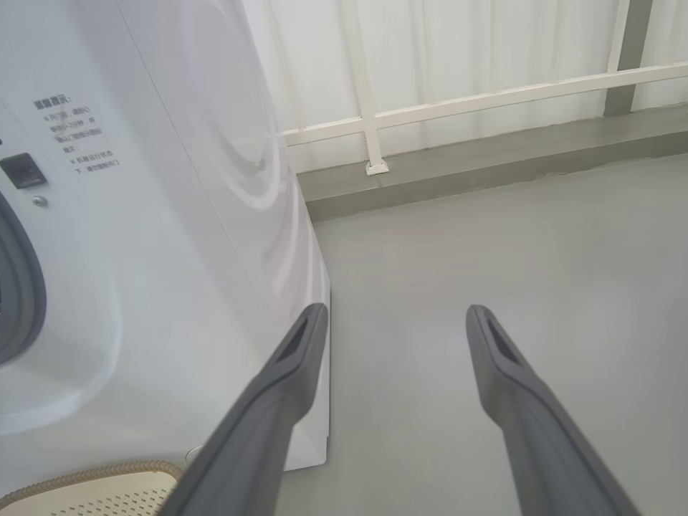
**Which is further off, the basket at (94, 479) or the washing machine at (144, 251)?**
basket

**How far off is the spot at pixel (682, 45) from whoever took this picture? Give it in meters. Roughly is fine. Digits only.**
0.91

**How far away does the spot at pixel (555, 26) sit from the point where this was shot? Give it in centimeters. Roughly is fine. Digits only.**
89

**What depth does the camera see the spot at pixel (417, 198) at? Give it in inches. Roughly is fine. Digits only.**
39

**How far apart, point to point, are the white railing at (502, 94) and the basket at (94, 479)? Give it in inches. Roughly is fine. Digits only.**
45

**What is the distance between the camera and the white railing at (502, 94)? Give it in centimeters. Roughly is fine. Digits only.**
93

